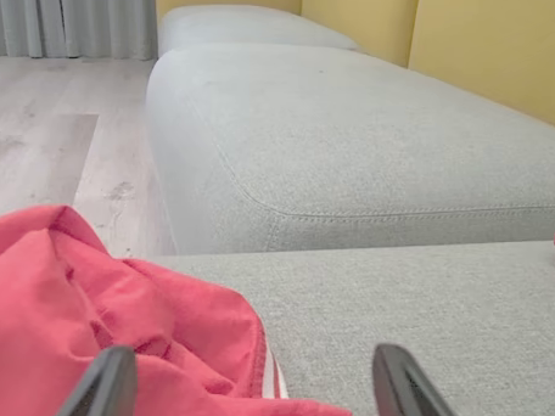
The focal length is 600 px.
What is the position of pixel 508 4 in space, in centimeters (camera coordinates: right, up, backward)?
(43.8, 38.1, -122.8)

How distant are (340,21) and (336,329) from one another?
2033mm

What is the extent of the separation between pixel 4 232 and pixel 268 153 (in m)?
0.50

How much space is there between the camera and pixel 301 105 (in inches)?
33.88

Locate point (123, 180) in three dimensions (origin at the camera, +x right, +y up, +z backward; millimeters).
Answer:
(-410, 71, -1614)

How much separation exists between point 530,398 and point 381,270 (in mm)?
146

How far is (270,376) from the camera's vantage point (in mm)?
239

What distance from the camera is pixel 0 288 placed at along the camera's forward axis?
0.16m

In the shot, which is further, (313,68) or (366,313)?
(313,68)

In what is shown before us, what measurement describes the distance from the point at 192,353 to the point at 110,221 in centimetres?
118.0

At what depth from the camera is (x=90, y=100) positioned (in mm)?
2511

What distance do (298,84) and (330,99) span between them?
11.3 cm

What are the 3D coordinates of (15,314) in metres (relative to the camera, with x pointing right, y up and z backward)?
(-0.070, -0.028, -0.154)

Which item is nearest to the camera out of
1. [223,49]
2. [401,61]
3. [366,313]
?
[366,313]

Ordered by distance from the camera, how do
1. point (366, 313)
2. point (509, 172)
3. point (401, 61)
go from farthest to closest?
point (401, 61) > point (509, 172) > point (366, 313)

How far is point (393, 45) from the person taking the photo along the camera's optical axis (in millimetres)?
1731

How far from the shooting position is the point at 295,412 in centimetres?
18.6

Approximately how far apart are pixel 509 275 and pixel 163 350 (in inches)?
10.01

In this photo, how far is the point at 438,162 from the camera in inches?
27.00

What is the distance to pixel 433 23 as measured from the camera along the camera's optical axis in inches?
60.68

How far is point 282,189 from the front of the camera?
625 millimetres

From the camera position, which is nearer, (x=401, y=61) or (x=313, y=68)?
(x=313, y=68)

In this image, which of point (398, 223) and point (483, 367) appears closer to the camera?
point (483, 367)
